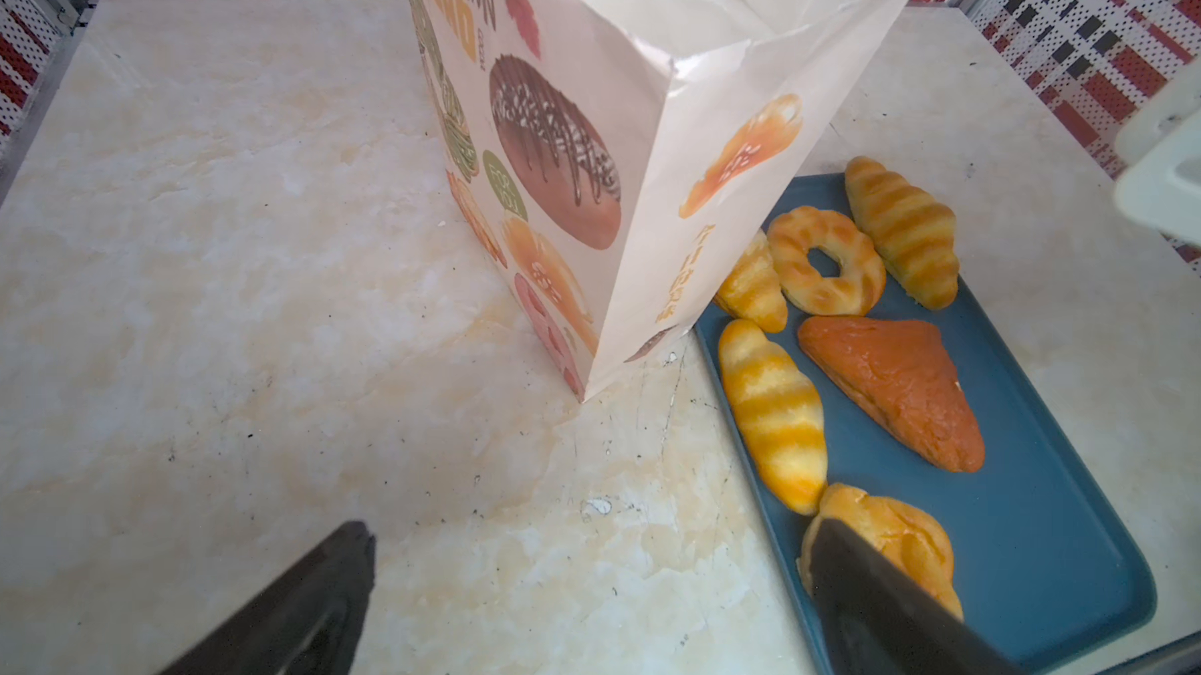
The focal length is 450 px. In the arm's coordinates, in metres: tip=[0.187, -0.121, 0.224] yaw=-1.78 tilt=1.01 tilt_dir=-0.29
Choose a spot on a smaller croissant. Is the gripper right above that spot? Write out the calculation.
Smaller croissant: pixel (752, 284)
Where the gripper would land: (543, 572)
Gap right in the picture: about 0.154 m
Gap up in the picture: about 0.180 m
Picture right, in the arm's axes = (cos(yaw), sin(yaw)) = (cos(-1.78), sin(-1.78)) = (-0.208, -0.978)
Picture up, in the arm's axes = (-sin(yaw), cos(yaw)) = (0.978, -0.208)
Move = gap right * picture right + gap up * picture up = 0.154 * (-0.208, -0.978) + 0.180 * (0.978, -0.208) = (0.144, -0.188) m
Goal = tip + move = (0.187, -0.121) + (0.144, -0.188) = (0.331, -0.309) m
Distance to move = sqrt(0.144^2 + (-0.188)^2) = 0.237 m
Lined up (within 0.02 m)? 0.237 >= 0.02, so no
